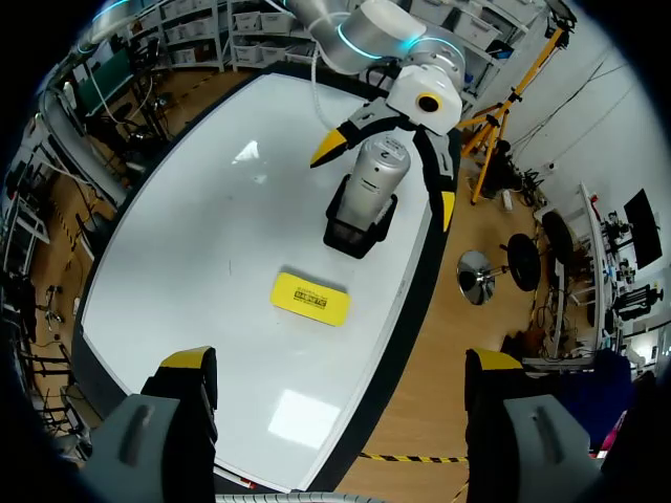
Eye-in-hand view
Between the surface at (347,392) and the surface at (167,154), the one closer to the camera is the surface at (347,392).
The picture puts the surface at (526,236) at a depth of 922 millimeters.
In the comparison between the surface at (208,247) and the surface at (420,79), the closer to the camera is the surface at (420,79).
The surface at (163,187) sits 335 millimeters from the camera.
